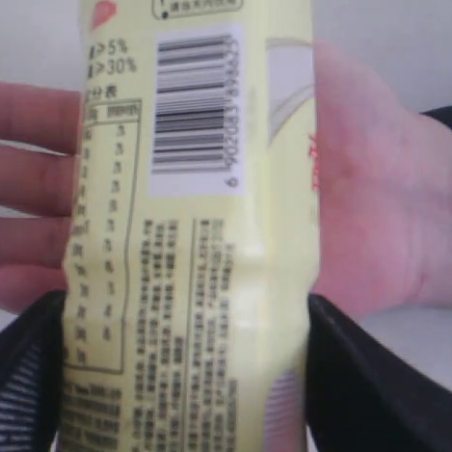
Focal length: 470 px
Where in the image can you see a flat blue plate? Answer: Not in frame.
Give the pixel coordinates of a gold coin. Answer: No gold coin in this image.
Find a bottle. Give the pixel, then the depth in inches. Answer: <197, 233>, 3.4 inches
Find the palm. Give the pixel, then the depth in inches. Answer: <380, 213>, 5.6 inches
